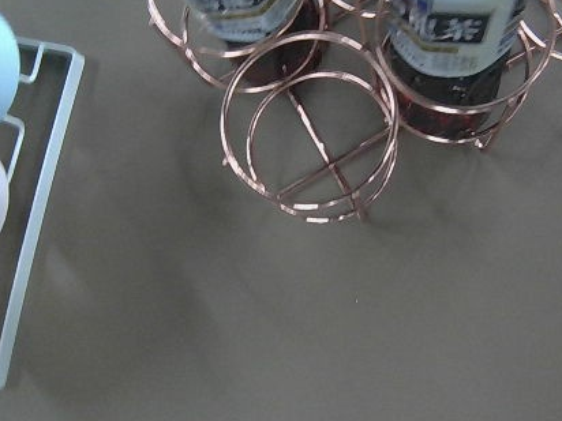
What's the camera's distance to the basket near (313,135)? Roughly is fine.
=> Approximately 42 centimetres.
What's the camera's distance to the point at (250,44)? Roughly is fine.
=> Approximately 34 centimetres.
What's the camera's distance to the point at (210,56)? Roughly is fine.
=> Approximately 44 centimetres.
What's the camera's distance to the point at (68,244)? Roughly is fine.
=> Approximately 45 centimetres.
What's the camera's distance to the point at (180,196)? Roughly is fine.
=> Approximately 44 centimetres.
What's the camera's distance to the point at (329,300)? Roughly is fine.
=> Approximately 41 centimetres.
